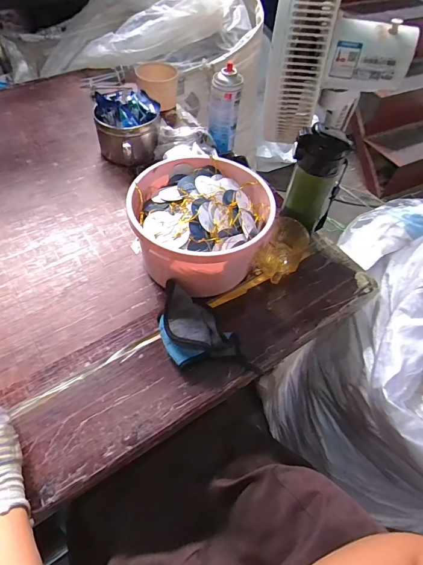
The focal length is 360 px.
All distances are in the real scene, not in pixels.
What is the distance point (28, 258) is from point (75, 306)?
0.458 feet

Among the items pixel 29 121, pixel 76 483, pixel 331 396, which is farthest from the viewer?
pixel 29 121

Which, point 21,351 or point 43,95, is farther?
point 43,95

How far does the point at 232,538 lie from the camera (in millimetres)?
512

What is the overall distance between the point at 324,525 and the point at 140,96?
840mm

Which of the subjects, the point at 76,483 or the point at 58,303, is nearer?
the point at 76,483

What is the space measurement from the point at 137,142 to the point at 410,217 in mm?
924

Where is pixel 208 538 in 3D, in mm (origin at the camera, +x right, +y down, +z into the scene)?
(-4, 369, 517)

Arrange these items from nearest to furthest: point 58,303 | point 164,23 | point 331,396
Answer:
1. point 58,303
2. point 331,396
3. point 164,23

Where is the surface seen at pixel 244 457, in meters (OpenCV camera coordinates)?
(0.050, 0.265, 0.543)

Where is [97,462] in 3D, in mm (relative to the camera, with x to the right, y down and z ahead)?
(-144, 226, 450)

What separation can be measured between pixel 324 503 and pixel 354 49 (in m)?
0.76

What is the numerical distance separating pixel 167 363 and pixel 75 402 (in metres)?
0.14

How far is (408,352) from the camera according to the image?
0.54 metres

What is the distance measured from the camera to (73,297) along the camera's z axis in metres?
0.59

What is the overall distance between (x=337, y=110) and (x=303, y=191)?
378 mm

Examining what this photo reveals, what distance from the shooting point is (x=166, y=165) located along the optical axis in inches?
23.94

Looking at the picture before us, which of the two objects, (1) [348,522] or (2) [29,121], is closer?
(1) [348,522]

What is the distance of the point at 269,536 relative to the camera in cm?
48.5

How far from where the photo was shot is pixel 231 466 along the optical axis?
52.4cm

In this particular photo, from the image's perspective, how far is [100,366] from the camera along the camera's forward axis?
0.52m

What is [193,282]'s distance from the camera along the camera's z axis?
554mm

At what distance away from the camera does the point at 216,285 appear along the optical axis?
57.1cm
